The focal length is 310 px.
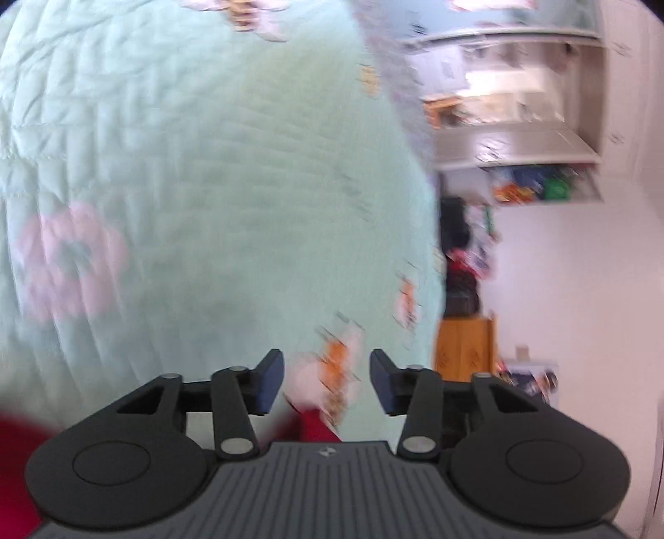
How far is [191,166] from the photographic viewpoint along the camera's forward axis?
160mm

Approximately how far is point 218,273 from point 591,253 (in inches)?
94.77

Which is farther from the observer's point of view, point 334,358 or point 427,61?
point 427,61

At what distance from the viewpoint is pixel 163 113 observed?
0.452 feet

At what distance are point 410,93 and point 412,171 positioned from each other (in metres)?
0.441

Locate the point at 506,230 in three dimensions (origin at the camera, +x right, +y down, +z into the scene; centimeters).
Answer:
(131.7, -36.4, 197.0)

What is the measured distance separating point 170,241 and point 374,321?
1.047ft

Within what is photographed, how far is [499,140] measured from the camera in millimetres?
2120

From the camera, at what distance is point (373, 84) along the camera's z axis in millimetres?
520

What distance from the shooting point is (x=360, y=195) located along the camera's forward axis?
401 millimetres

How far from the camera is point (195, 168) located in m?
0.162

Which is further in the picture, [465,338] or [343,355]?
[465,338]

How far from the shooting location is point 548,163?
1.917 metres

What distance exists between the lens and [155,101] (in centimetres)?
13.1

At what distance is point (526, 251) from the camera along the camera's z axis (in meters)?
1.838

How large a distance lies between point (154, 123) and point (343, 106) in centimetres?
30.5

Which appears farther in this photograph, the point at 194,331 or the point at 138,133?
the point at 194,331

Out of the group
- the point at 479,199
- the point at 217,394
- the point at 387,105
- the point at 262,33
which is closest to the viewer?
the point at 217,394

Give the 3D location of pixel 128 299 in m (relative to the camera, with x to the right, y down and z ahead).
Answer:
(-0.094, 0.009, 0.124)

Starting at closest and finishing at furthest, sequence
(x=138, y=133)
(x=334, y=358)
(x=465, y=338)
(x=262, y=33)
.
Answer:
(x=138, y=133)
(x=262, y=33)
(x=334, y=358)
(x=465, y=338)

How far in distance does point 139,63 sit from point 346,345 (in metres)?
0.321

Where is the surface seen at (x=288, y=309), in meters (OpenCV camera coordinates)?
(-0.031, 0.024, 0.243)

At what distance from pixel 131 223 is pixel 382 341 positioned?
386mm
